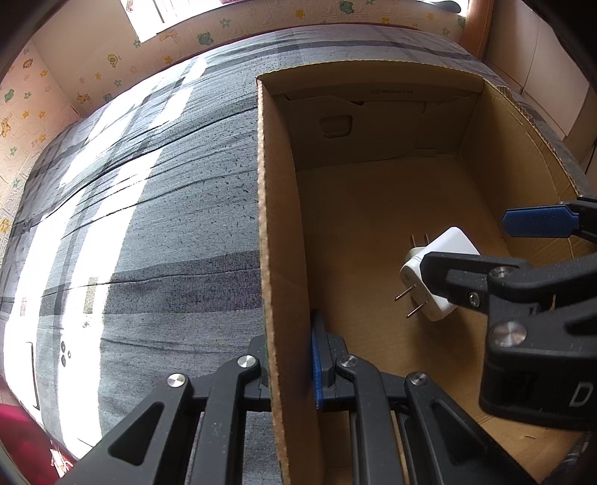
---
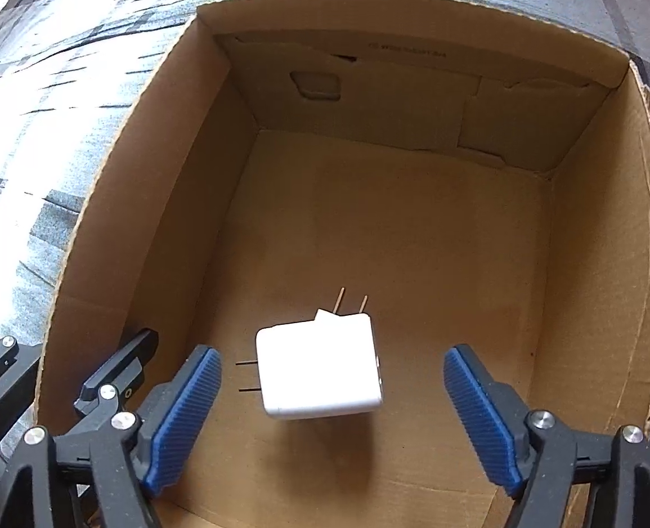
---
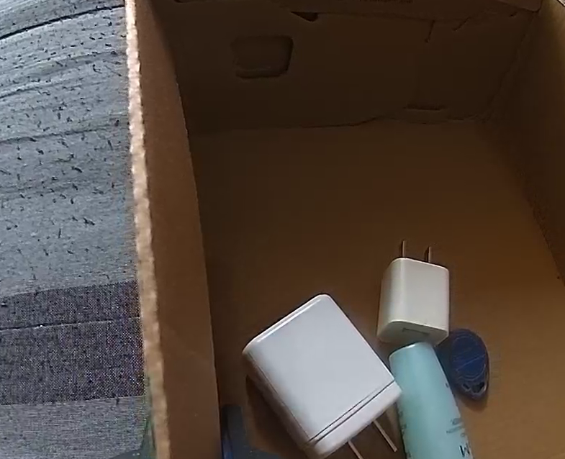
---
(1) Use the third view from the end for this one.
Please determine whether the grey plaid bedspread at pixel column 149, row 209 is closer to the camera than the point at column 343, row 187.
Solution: no
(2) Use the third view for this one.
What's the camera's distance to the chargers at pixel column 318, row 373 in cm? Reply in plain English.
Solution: In camera coordinates, the chargers at pixel column 318, row 373 has a depth of 15.1cm.
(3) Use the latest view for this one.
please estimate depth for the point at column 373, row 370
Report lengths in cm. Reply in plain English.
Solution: The camera sees the point at column 373, row 370 at a depth of 15.5cm.
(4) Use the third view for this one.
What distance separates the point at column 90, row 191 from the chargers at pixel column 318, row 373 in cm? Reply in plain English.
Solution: The vector from the point at column 90, row 191 to the chargers at pixel column 318, row 373 has a length of 14.6cm.
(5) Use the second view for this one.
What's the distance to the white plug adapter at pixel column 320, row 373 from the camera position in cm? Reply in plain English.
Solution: The white plug adapter at pixel column 320, row 373 sits 13.7cm from the camera.
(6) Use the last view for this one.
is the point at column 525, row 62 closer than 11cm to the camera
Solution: no
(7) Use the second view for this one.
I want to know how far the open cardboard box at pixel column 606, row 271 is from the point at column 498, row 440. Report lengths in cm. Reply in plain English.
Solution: In the real scene, the open cardboard box at pixel column 606, row 271 and the point at column 498, row 440 are separated by 9.5cm, point to point.
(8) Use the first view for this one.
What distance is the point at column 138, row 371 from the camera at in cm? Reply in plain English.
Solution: The point at column 138, row 371 has a depth from the camera of 17.1cm.
